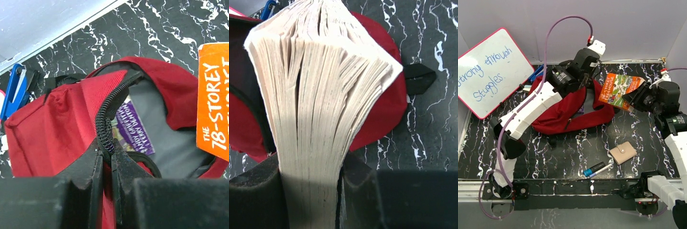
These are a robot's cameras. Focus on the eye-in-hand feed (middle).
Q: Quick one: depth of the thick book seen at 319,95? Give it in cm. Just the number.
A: 7.4
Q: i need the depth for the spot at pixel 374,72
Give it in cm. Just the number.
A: 7.6
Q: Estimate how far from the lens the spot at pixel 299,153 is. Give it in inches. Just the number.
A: 3.1
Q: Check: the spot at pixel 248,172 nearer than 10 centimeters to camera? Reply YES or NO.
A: YES
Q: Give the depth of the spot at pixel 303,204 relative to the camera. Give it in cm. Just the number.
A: 9.0
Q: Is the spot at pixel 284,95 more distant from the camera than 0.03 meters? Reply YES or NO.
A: YES
